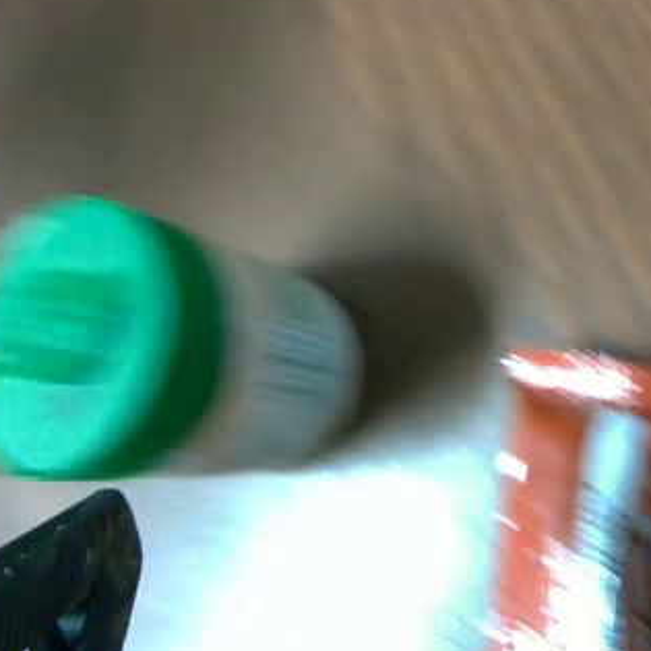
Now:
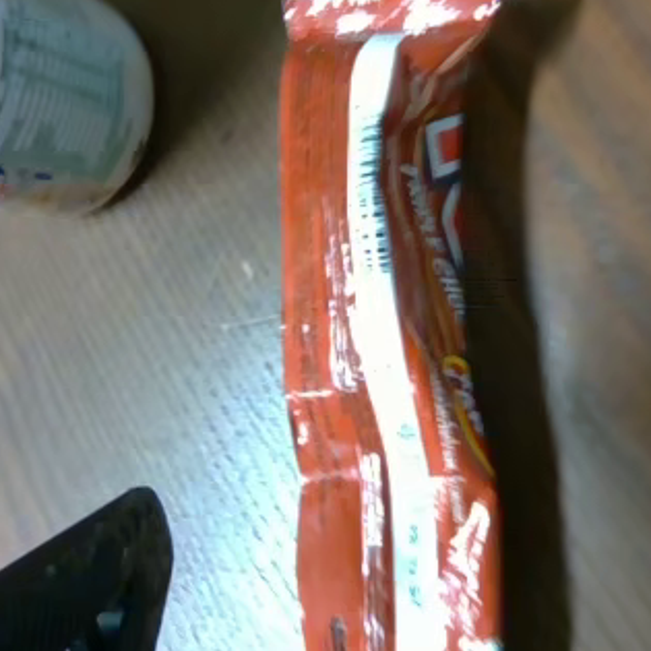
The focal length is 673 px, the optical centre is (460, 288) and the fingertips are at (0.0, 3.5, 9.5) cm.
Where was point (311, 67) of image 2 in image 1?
[545, 427]
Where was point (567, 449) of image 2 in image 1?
out of view
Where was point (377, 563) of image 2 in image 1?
out of view
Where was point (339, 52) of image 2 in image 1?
[568, 422]
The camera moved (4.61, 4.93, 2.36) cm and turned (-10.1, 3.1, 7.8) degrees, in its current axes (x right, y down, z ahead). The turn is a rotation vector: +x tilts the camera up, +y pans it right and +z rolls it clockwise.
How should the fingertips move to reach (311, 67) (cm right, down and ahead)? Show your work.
Same point in image 1: (545, 427)
Lens distortion: small
Without the rotation = (545, 427) rotated by (10.1, -3.1, -7.8) degrees = (517, 296)
Disparity in y = 296 − 67 = 229 px
Pixels from centre = 296 − 288 = 8 px
Depth = (focal length × move down − pixels from centre × move ahead) / disparity = (673 × 4.93 − 8 × 2.36) / 229 = (3317.89 − 18.88) / 229 = 3299.01 / 229 = 14.4 cm
Right of the camera = (x − centre x) × depth / focal length = (311 − 460) × 14.4 / 673 = -3.2 cm
Down from the camera = (y − centre y) × depth / focal length = (67 − 288) × 14.4 / 673 = -4.7 cm
Offset = (right, down, depth) − fingertips = (-3.2, -4.7, 14.4) − (0.0, 3.5, 9.5) = (-3.2, -8.2, 4.9) cm
Would the fingertips close on that exact spot? no
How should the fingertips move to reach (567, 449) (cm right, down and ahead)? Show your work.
Same point in image 1: out of view, so can't triangulate
Depth by eye ≈ 15.0 cm
Right of the camera = (x − centre x) × depth / focal length = (567 − 460) × 15.0 / 673 = 2.4 cm
Down from the camera = (y − centre y) × depth / focal length = (449 − 288) × 15.0 / 673 = 3.6 cm
Offset = (right, down, depth) − fingertips = (2.4, 3.6, 15.0) − (0.0, 3.5, 9.5) = (2.4, 0.1, 5.5) cm
Would the fingertips close on that exact spot? no
